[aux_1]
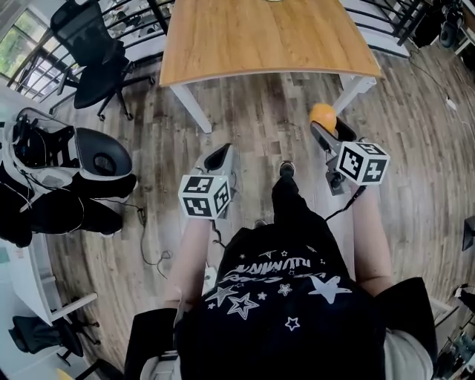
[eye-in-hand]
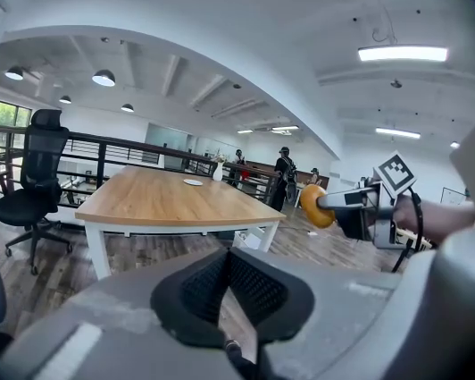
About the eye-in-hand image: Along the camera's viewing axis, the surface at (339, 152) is 4.05 m out.
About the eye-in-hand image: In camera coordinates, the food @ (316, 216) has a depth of 0.25 m.
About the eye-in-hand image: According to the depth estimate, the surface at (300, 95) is 2.23 m from the camera.
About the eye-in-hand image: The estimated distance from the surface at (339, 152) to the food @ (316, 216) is 5.28 m.
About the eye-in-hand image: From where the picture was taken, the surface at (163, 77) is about 3.53 m away.
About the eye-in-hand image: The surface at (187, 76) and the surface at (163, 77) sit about 1.06 m from each other.
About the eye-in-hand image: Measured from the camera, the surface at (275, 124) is 5.18 m away.
